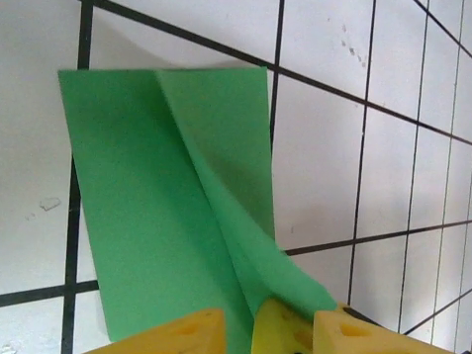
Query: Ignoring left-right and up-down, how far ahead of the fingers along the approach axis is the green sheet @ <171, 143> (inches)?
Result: It's 3.2 inches.
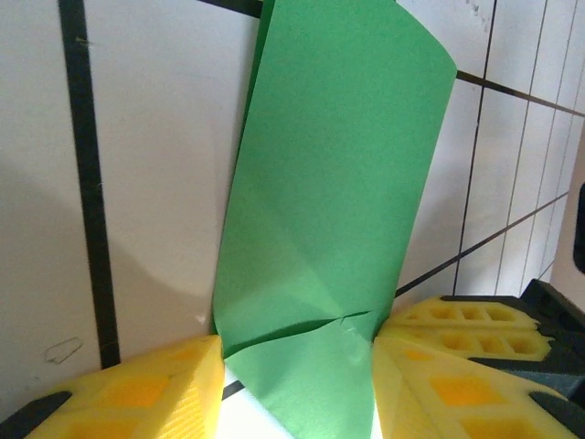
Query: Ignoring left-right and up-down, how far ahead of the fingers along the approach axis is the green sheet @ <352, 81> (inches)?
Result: It's 2.0 inches.
